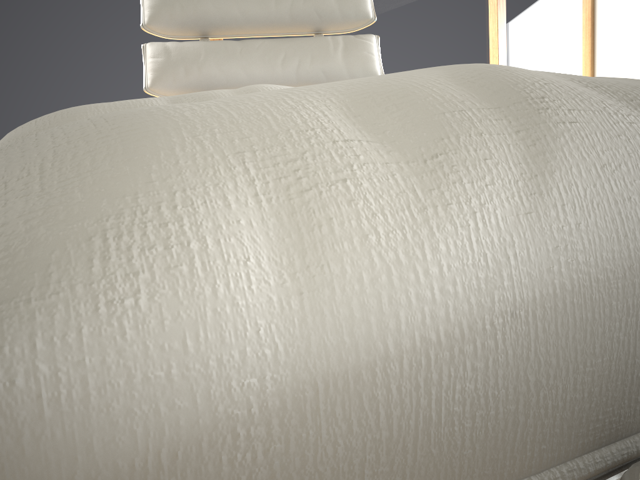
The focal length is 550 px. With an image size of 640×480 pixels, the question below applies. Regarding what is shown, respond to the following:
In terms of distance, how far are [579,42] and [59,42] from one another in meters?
3.33

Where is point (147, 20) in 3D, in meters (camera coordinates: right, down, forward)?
(-0.40, -0.47, 1.29)

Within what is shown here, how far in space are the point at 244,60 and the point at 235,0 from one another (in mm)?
156

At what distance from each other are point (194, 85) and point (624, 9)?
3708mm

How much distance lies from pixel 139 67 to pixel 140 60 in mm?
28

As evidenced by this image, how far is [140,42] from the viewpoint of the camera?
2243mm

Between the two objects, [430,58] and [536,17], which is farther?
[536,17]

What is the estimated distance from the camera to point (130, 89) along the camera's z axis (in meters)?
2.24

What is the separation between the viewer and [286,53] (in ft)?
4.22

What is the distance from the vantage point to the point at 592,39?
3884 millimetres

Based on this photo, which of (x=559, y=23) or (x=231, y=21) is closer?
(x=231, y=21)

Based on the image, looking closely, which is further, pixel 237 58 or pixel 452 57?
pixel 452 57

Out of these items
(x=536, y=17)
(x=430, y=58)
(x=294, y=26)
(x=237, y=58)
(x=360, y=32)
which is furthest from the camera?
(x=536, y=17)

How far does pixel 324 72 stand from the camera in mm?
1300

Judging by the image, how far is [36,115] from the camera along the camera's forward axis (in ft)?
6.76

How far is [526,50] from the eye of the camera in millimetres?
3542

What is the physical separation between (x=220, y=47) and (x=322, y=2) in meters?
0.27

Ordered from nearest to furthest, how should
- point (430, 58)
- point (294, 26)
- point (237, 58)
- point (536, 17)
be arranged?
point (237, 58)
point (294, 26)
point (430, 58)
point (536, 17)

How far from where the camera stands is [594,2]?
3.86 metres

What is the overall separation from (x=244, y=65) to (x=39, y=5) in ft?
4.04

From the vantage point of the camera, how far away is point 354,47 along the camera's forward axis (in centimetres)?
131

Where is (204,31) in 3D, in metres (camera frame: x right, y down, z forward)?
(-0.28, -0.46, 1.34)

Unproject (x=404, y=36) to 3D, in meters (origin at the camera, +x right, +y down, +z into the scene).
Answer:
(0.46, -1.01, 2.99)
